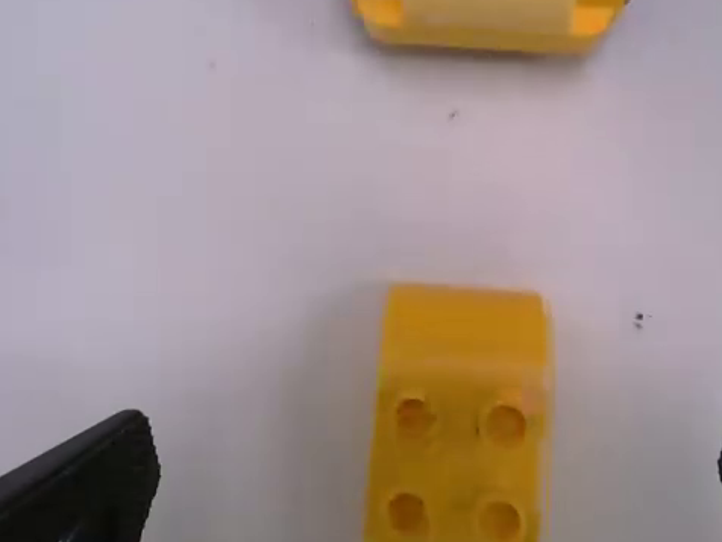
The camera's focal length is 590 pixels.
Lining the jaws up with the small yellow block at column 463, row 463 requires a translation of 4 mm to the right and 11 mm down.
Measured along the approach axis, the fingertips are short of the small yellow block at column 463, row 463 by 5 mm.
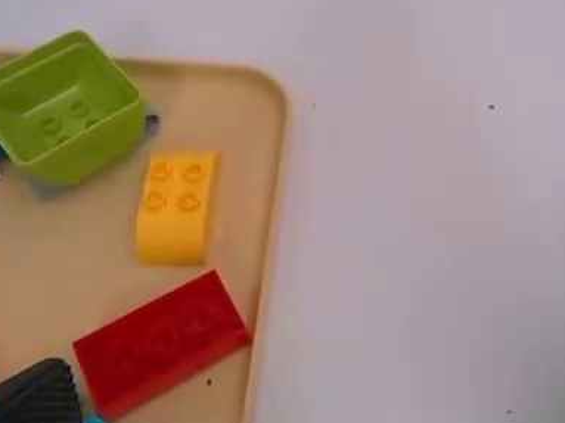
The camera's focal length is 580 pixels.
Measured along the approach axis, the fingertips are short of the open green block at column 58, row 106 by 216 mm.
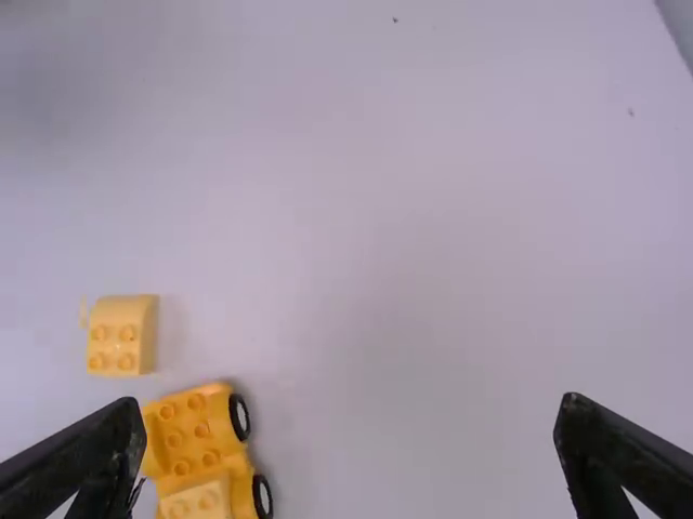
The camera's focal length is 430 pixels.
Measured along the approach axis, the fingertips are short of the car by 100 mm.
